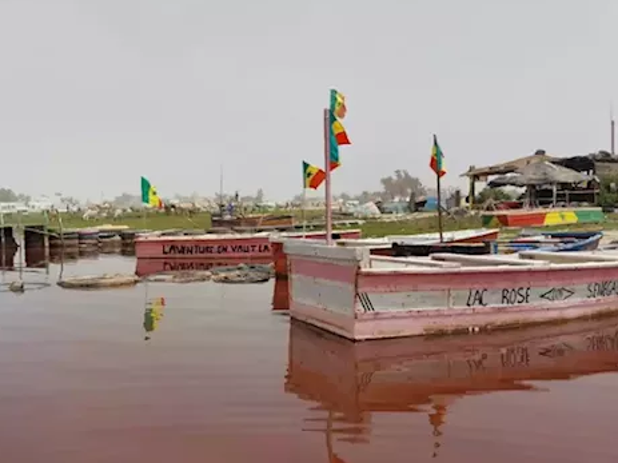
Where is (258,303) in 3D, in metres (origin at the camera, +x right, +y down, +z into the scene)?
(-0.99, 1.42, 13.55)

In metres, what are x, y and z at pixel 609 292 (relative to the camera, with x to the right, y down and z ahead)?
(4.86, 0.99, 10.96)

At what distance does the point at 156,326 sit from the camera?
11085mm

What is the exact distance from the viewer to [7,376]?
315 inches

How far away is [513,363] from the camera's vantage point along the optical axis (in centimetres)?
824

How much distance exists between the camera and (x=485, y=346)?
29.6 ft

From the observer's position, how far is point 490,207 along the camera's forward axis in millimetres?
34492

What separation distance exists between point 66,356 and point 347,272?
3.78m

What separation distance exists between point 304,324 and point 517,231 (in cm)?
1723

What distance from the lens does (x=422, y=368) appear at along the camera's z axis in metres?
8.02

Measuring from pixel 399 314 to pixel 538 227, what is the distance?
20395 mm

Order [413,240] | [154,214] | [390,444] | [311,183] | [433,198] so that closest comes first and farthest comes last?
[390,444] < [311,183] < [413,240] < [433,198] < [154,214]

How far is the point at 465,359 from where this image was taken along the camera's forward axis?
842cm

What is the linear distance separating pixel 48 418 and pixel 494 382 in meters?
4.55

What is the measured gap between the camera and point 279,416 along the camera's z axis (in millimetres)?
6324

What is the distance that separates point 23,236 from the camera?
110ft

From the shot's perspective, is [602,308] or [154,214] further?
[154,214]

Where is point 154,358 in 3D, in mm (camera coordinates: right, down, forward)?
(-1939, 1591, 8692)

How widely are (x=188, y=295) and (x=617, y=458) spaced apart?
35.7 feet

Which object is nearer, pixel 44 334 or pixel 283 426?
pixel 283 426

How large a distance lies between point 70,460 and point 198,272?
44.9 feet

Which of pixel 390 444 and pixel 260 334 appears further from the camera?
pixel 260 334

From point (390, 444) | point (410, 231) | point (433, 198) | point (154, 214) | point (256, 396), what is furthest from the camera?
point (154, 214)
